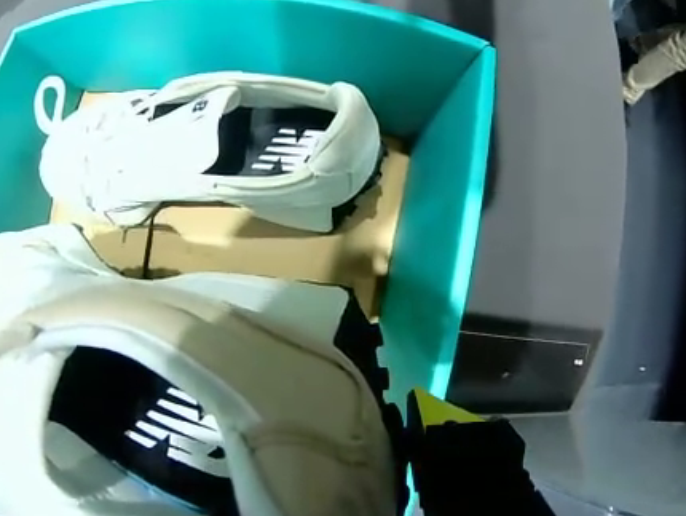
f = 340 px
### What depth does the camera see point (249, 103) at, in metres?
Roughly 0.213 metres

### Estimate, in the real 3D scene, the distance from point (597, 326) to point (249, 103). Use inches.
Roughly 16.4 inches

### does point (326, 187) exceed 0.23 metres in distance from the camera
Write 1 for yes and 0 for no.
0

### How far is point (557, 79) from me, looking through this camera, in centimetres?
Roughly 29.5 centimetres

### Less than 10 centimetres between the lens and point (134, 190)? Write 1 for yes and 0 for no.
0

